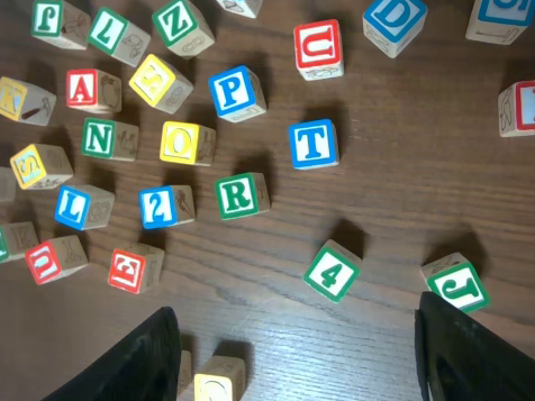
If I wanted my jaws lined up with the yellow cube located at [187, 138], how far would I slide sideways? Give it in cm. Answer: 7.6 cm to the left
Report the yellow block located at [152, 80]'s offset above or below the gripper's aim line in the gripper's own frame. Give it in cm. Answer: 3.7 cm up
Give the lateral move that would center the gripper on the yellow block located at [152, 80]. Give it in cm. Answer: 10.4 cm to the left
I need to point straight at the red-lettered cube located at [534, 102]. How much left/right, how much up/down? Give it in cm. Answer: 14.7 cm to the right, 3.3 cm up
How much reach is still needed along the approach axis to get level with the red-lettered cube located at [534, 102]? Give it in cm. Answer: around 14.9 cm
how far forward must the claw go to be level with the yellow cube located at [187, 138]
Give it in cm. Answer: around 19.1 cm
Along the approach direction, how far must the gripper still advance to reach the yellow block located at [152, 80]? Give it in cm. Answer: around 21.5 cm
